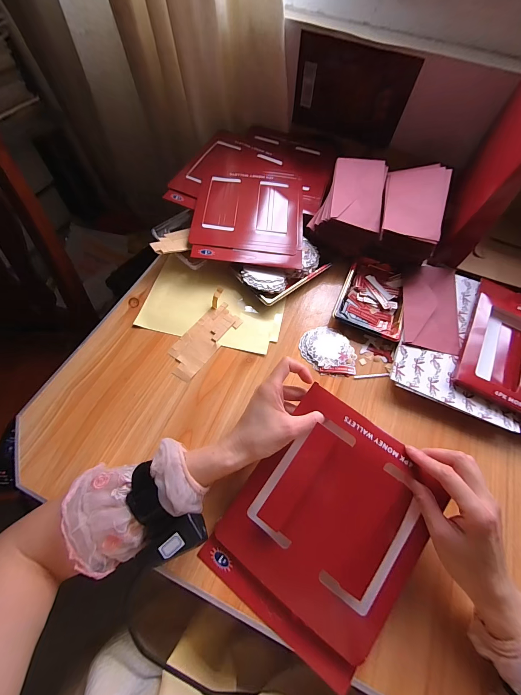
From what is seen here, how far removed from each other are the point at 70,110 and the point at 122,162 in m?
0.17

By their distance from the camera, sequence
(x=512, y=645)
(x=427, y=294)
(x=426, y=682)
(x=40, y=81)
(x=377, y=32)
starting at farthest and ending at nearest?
(x=40, y=81)
(x=377, y=32)
(x=427, y=294)
(x=426, y=682)
(x=512, y=645)

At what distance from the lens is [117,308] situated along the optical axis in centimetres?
48.4

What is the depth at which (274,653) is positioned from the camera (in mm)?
380

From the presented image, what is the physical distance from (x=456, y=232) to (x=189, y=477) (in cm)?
57.4

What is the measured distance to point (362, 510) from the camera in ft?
1.04

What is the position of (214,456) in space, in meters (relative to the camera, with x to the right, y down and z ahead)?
(-0.051, 0.121, 0.320)

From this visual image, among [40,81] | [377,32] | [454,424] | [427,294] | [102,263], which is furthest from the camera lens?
[102,263]

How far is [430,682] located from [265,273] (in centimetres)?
54.7

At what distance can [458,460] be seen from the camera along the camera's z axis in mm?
308

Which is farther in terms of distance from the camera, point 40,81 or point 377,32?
point 40,81

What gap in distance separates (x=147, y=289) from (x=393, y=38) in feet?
2.17

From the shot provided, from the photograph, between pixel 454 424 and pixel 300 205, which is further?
pixel 300 205

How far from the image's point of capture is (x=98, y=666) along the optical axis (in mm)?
289

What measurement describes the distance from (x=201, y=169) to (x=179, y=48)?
233 millimetres

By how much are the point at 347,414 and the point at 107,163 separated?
1097mm

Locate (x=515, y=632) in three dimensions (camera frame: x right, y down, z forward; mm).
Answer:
(231, 259, 261)

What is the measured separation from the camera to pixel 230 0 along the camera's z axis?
21.56 inches

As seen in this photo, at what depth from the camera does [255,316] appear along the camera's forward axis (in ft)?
1.61

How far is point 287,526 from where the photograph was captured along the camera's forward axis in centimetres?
32.0

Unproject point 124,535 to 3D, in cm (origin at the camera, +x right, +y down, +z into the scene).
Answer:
(-13.7, 18.9, 29.0)

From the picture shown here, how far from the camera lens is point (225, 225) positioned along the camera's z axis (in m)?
0.53
